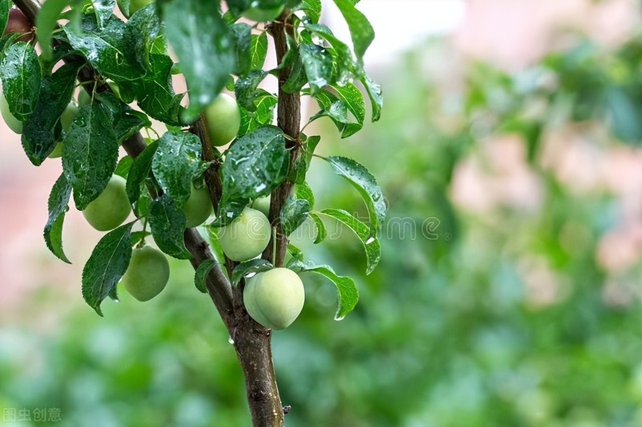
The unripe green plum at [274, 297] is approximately 34 mm in width.
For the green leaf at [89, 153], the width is 31 mm.
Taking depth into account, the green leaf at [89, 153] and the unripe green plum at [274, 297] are 130 mm apart.
